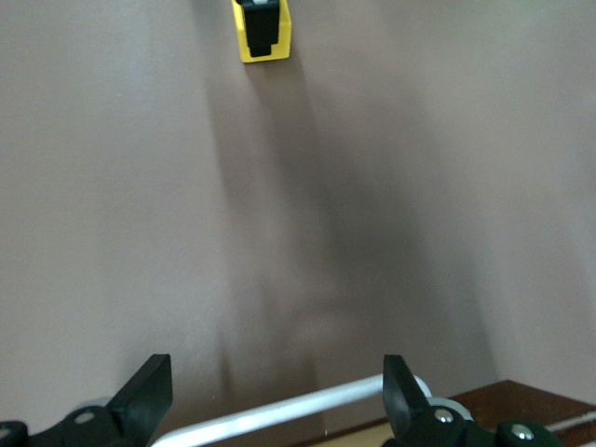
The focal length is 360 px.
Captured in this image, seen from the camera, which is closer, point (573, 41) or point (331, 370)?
point (331, 370)

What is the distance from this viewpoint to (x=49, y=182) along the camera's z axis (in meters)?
0.335

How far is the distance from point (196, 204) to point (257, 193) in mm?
60

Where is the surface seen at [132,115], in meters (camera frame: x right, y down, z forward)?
(-0.166, -0.111, 0.355)

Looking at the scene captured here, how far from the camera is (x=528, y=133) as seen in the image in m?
0.413

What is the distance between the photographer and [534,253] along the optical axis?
0.391 m

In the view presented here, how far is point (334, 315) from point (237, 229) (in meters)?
0.126

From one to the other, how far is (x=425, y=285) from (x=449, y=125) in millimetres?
180

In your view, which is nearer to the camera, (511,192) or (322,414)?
(322,414)

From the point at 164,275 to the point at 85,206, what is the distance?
0.324ft

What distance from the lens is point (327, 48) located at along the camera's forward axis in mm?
394

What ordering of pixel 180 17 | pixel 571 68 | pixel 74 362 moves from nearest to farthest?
pixel 74 362, pixel 180 17, pixel 571 68

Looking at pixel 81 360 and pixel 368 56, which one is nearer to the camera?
pixel 81 360

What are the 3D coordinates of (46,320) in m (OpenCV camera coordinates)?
(-0.227, 0.083, 0.318)

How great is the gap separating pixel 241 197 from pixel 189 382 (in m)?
0.178

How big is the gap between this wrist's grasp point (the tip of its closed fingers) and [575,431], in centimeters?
15.9

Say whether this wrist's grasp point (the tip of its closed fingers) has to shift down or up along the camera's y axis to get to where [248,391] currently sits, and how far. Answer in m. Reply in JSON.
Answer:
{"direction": "down", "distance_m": 0.090}

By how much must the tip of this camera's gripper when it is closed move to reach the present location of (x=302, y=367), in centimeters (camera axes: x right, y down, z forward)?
(1.2, 7.1, 17.8)

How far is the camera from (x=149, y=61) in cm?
36.5

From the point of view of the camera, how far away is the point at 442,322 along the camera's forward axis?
1.201 feet

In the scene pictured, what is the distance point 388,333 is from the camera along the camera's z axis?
357 mm

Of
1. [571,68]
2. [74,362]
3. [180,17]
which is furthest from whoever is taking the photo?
[571,68]

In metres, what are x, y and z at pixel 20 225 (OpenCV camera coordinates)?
(-0.255, -0.001, 0.326)

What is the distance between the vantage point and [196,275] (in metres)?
0.341

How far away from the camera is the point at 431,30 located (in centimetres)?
41.6

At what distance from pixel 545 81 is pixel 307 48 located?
0.941 ft

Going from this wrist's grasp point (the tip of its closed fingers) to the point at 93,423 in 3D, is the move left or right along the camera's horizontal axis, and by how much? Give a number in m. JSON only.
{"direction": "left", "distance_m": 0.049}
